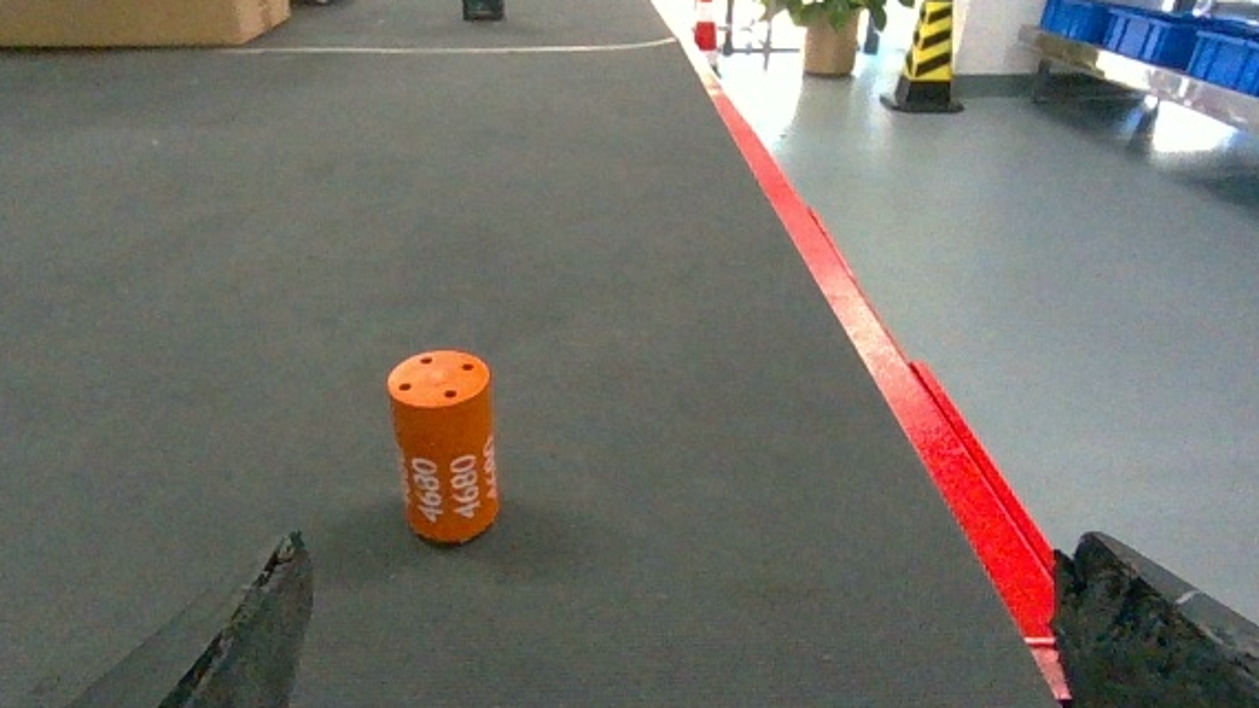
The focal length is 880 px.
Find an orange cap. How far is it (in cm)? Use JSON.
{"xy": [442, 411], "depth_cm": 36.7}
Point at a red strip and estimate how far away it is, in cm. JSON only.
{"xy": [1015, 554], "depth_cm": 38.9}
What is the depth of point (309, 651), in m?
0.351
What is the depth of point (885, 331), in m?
0.579
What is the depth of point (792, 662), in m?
0.342
